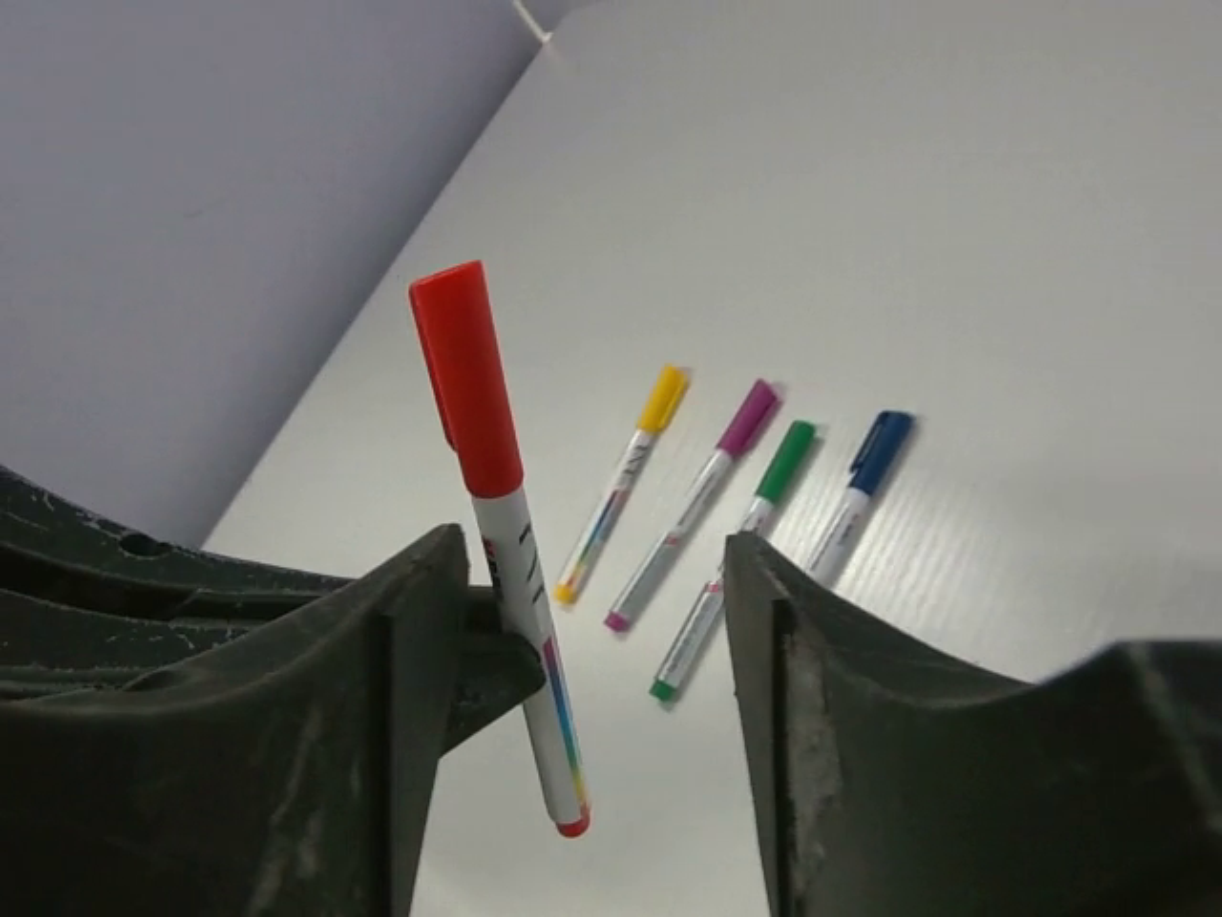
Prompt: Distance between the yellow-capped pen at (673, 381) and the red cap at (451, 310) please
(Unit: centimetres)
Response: about 29.6 centimetres

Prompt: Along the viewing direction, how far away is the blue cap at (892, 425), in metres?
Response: about 0.322 metres

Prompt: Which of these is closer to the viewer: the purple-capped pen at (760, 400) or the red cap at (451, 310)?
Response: the red cap

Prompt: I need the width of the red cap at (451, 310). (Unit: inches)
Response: about 0.5 inches

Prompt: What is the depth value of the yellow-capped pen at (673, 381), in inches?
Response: about 16.1 inches

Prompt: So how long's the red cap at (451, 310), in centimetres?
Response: about 4.1 centimetres

